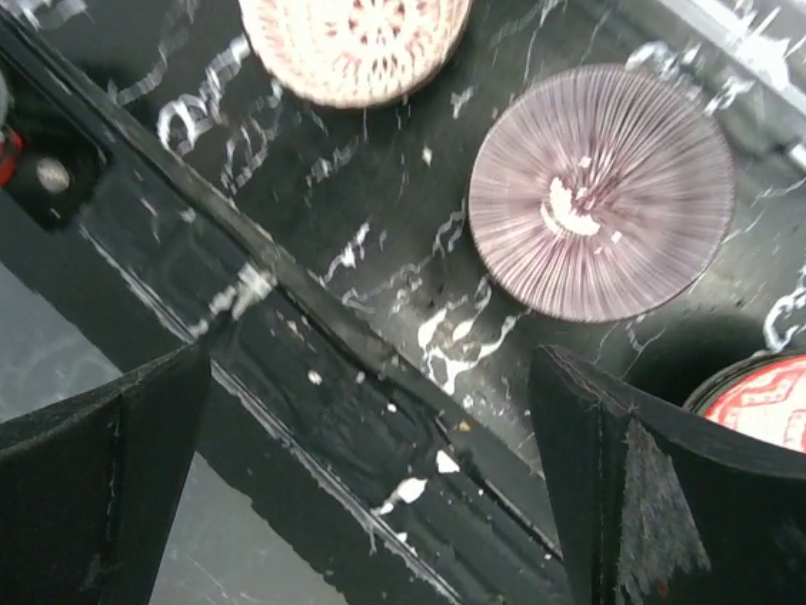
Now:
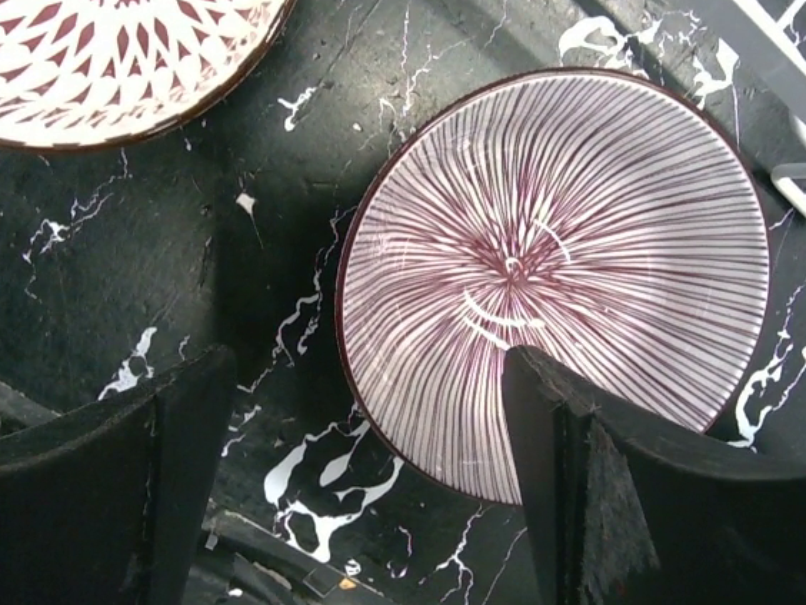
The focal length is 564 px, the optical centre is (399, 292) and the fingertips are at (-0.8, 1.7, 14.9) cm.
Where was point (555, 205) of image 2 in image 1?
[614, 157]
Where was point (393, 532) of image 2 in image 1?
[497, 381]
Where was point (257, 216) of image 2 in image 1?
[432, 164]
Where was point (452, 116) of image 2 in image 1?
[533, 95]
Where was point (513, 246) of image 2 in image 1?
[586, 183]
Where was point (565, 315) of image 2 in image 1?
[620, 230]
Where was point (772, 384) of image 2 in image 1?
[797, 308]
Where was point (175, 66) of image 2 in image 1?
[399, 76]
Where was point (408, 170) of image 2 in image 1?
[508, 133]
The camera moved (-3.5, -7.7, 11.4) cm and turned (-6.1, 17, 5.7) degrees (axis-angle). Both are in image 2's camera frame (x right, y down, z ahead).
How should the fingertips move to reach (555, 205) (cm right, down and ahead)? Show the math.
Match in image 1: (614, 157)
Lens distortion: small
Without the rotation = (614, 157) rotated by (6.1, -17, -5.7) degrees = (424, 90)
Shift in x = 424 - 555 = -131 px
Pixels from centre = 424 - 399 = 25 px
Depth = (focal length · move right - pixels from centre · move ahead) / shift = (564 · (-3.5) - 25 · 11.4) / (-131) = (-1974 - 285) / (-131) = -2259 / (-131) = 17.2 cm
Right of the camera = (x - centre x) · depth / focal length = (555 - 399) · 17.2 / 564 = 4.8 cm
Down from the camera = (y - centre y) · depth / focal length = (205 - 292) · 17.2 / 564 = -2.7 cm
Offset = (right, down, depth) - fingertips = (4.8, -2.7, 17.2) - (-0.8, 1.7, 14.9) = (5.6, -4.4, 2.3) cm
Would the fingertips close on that exact spot? no
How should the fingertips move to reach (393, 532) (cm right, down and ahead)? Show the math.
Match in image 1: (497, 381)
Lens distortion: small
Without the rotation = (497, 381) rotated by (6.1, -17, -5.7) degrees = (334, 318)
Shift in y = 318 - 532 = -214 px
Pixels from centre = 318 - 292 = 26 px
Depth = (focal length · move down - pixels from centre · move ahead) / shift = (564 · (-7.7) - 26 · 11.4) / (-214) = (-4342.8 - 296.4) / (-214) = -4639.2 / (-214) = 21.7 cm
Right of the camera = (x - centre x) · depth / focal length = (393 - 399) · 21.7 / 564 = -0.2 cm
Down from the camera = (y - centre y) · depth / focal length = (532 - 292) · 21.7 / 564 = 9.2 cm
Offset = (right, down, depth) - fingertips = (-0.2, 9.2, 21.7) - (-0.8, 1.7, 14.9) = (0.6, 7.5, 6.8) cm
Would the fingertips close on that exact spot? no
